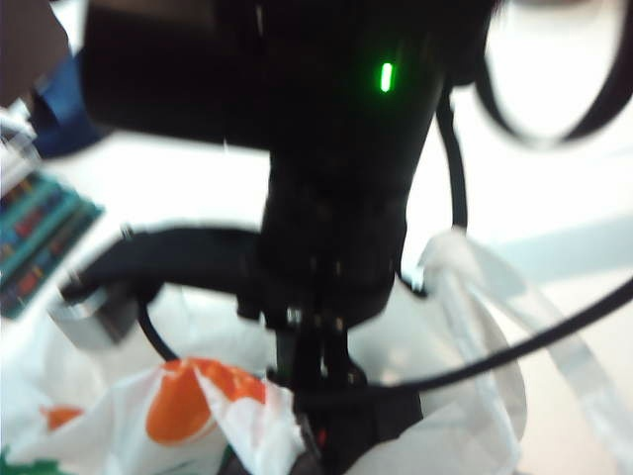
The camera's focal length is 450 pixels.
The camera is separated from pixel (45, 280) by 40.3 cm.
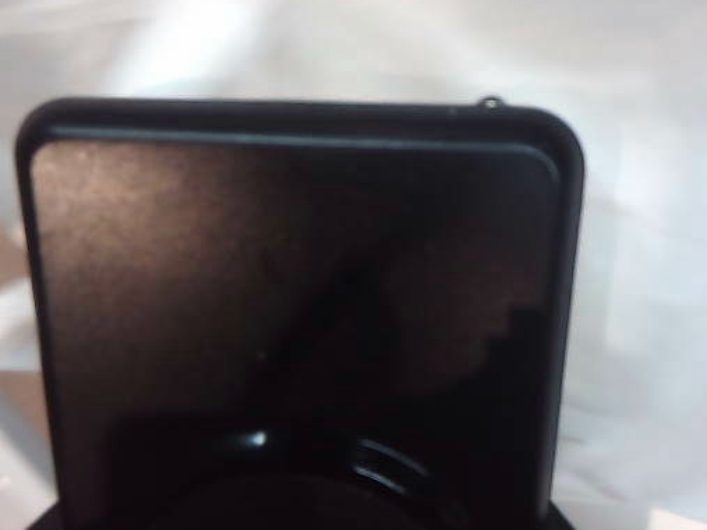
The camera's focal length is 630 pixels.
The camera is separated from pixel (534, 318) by 7.6 cm.
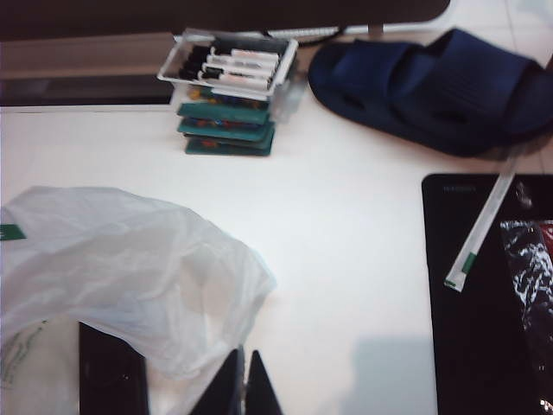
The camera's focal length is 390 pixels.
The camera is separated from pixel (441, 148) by 50.4 cm.
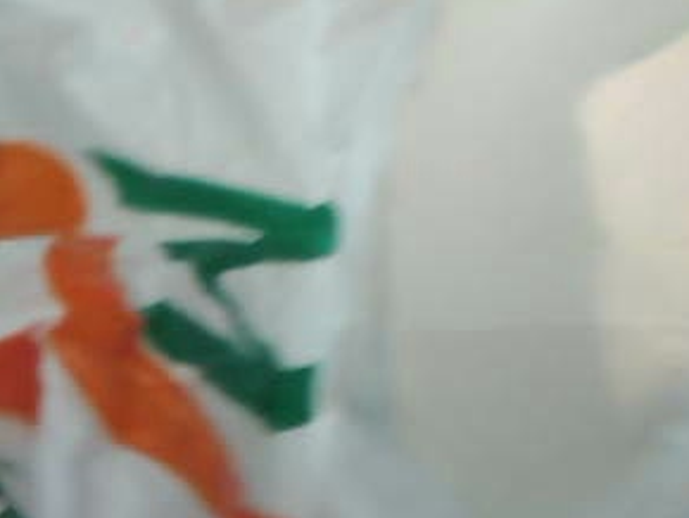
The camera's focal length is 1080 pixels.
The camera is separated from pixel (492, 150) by 28.2 cm.
